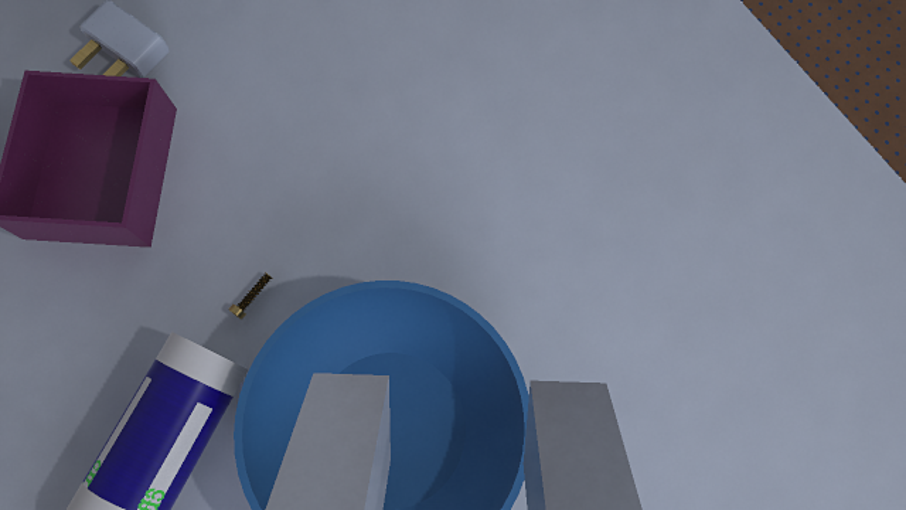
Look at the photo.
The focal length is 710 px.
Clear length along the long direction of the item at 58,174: 82 millimeters
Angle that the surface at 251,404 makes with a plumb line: 12°
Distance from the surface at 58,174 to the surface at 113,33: 89 millimeters
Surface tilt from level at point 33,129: 90°
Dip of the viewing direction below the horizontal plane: 73°
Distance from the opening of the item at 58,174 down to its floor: 32 millimeters
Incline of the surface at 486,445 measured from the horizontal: 47°
